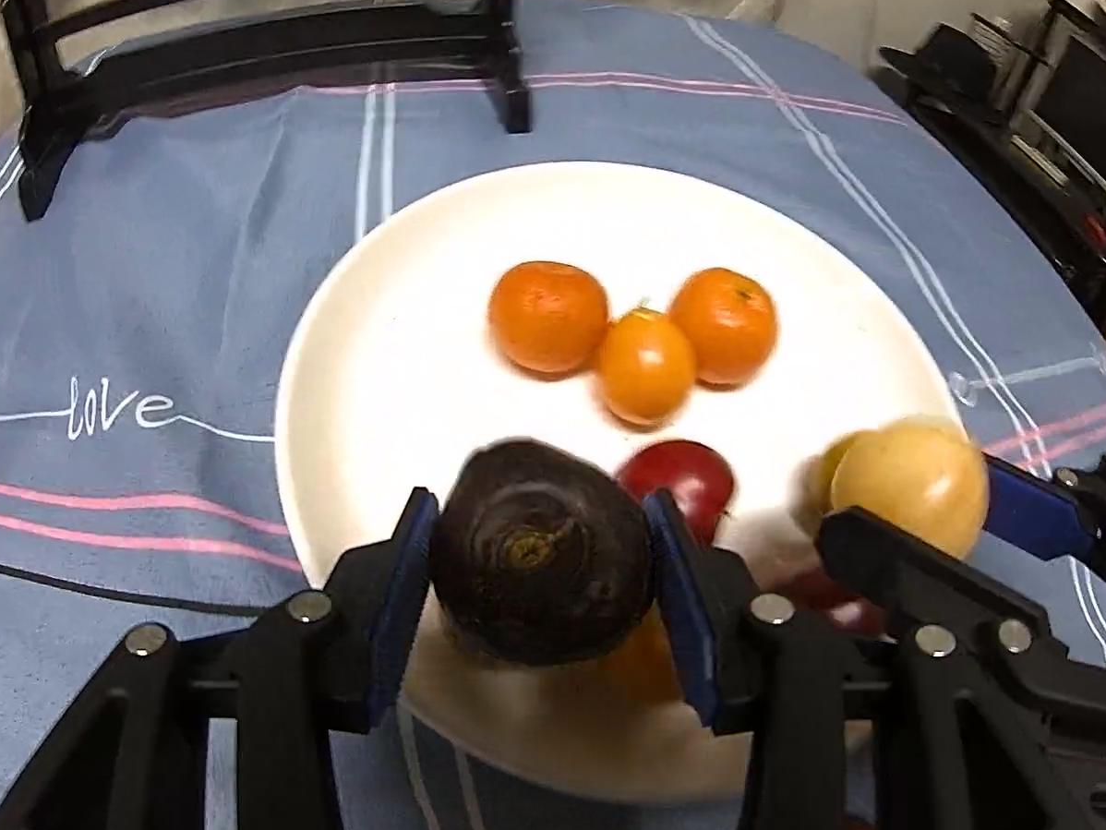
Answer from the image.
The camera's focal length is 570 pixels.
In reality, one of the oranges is 0.035 meters wide.
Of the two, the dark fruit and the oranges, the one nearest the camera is the dark fruit.
